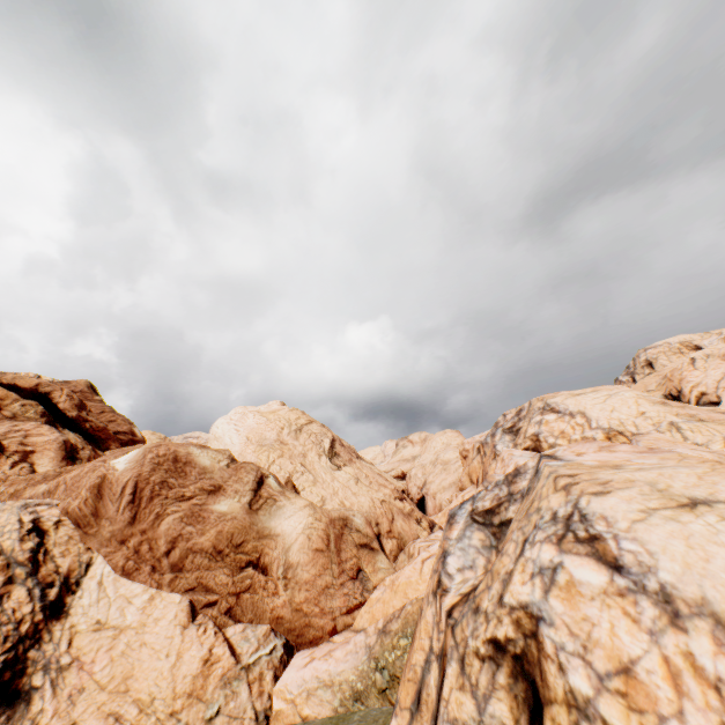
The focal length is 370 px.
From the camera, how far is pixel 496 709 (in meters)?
6.29

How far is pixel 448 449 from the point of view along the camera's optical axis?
6764cm

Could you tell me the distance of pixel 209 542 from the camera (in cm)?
2001

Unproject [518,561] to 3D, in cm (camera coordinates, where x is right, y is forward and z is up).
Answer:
(305, 719, -391)

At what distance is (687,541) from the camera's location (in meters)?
5.37

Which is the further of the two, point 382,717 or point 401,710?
point 382,717

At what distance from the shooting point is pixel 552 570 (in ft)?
21.1

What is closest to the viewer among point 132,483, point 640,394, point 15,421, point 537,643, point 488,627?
point 537,643

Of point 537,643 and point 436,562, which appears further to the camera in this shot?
point 436,562

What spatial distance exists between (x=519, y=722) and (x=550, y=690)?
0.96 meters

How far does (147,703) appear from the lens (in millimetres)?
14415

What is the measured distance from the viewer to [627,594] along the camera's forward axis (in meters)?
5.40

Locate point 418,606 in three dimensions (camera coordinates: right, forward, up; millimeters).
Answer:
(2324, 15341, -10214)

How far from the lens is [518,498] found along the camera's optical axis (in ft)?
33.2

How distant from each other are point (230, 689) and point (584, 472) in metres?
17.2

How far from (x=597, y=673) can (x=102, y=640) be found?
20.0 m

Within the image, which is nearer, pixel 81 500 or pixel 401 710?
pixel 401 710

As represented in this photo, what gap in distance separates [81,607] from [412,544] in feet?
60.2

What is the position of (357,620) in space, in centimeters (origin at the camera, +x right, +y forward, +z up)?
(-24, 2058, -1447)

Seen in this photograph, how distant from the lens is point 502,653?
21.3 ft

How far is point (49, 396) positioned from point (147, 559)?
26136 mm

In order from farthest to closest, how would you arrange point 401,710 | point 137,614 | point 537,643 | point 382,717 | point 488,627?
1. point 137,614
2. point 382,717
3. point 401,710
4. point 488,627
5. point 537,643

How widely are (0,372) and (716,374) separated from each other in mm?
66216
